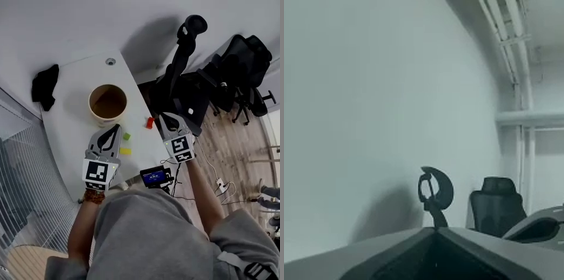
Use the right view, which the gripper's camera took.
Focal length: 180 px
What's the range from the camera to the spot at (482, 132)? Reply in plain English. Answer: In camera coordinates, the spot at (482, 132) has a depth of 1978 millimeters.
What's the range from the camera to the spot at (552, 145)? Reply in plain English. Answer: In camera coordinates, the spot at (552, 145) has a depth of 2362 millimeters.
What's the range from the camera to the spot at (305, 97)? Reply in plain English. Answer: In camera coordinates, the spot at (305, 97) has a depth of 536 millimeters.
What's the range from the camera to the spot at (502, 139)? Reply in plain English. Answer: In camera coordinates, the spot at (502, 139) has a depth of 2726 millimeters.
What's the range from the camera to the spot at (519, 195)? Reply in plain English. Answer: In camera coordinates, the spot at (519, 195) has a depth of 1615 millimeters.
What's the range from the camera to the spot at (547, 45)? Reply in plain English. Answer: In camera coordinates, the spot at (547, 45) has a depth of 2472 millimeters.
